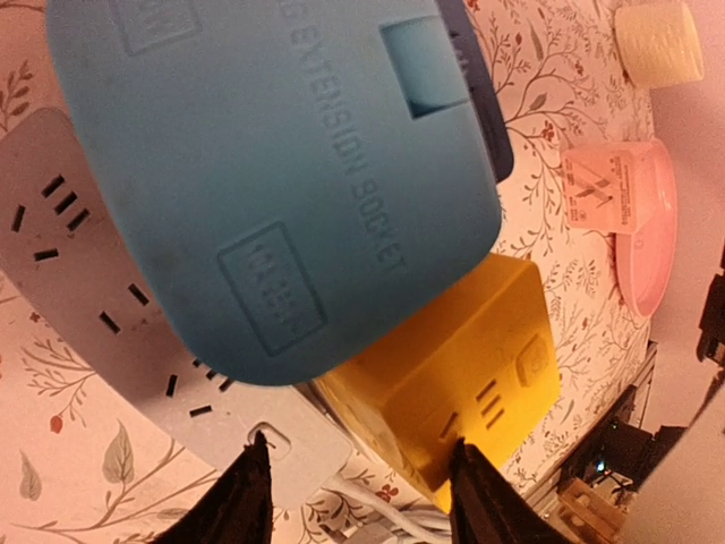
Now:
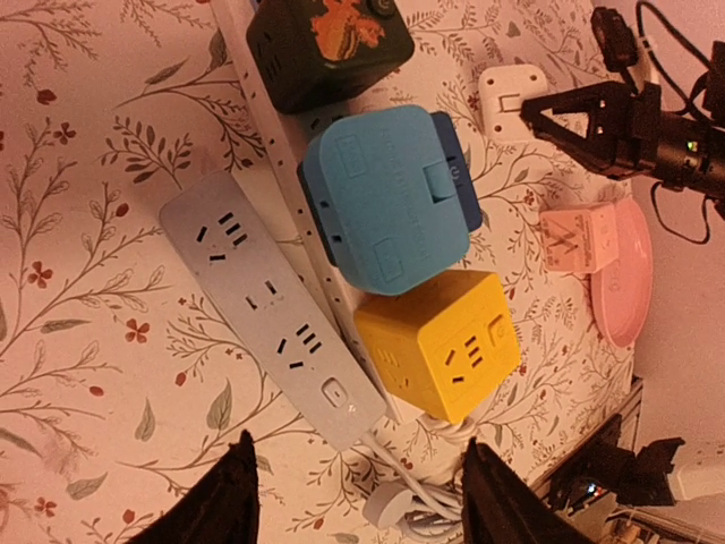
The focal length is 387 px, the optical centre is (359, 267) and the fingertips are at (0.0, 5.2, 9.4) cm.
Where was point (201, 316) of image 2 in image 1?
[61, 338]
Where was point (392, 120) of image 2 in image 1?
out of view
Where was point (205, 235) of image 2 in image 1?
[24, 219]
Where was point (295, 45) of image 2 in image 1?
out of view
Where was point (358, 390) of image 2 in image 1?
[307, 433]
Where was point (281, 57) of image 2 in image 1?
out of view
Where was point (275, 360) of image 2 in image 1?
[166, 407]
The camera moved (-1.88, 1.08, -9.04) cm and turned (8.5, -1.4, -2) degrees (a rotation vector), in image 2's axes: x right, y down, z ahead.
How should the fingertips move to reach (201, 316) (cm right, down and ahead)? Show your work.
Match in image 1: (61, 338)
Lens distortion: too large to triangulate
Depth ~ 19.9 cm
Right of the camera ~ -8.7 cm
Down from the camera ~ 2.7 cm
From the fingertips = (right, down, depth) - fingertips = (-8.7, 2.7, 19.9) - (0.0, 5.2, 9.4) = (-8.7, -2.5, 10.5) cm
Between the fingers? no
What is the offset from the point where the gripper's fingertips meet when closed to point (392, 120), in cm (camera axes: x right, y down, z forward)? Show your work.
Match in image 1: out of view, so can't triangulate
Depth ~ 13.3 cm
Right of the camera ~ 1.2 cm
Down from the camera ~ -5.3 cm
From the fingertips = (right, down, depth) - fingertips = (1.2, -5.3, 13.3) - (0.0, 5.2, 9.4) = (1.2, -10.5, 3.9) cm
Between the fingers? no
